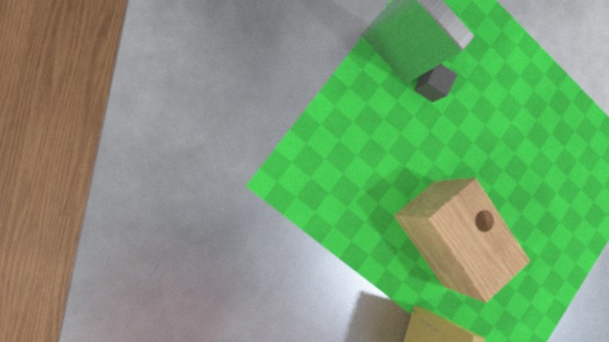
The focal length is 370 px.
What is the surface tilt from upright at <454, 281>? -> Approximately 0°.
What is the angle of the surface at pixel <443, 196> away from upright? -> Approximately 0°.
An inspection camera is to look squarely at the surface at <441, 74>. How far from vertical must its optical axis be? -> Approximately 0°.
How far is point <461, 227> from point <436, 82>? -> Approximately 5 inches.
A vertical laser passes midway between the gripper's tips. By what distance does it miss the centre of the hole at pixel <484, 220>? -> Approximately 7 inches.
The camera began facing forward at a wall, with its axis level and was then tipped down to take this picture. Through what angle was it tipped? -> Approximately 75°.
